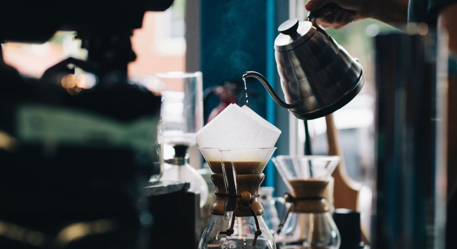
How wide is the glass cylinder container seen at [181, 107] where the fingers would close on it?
Something like 0.08 m.
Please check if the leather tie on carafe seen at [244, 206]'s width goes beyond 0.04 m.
yes
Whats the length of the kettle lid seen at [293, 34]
About 0.08 m, I think.
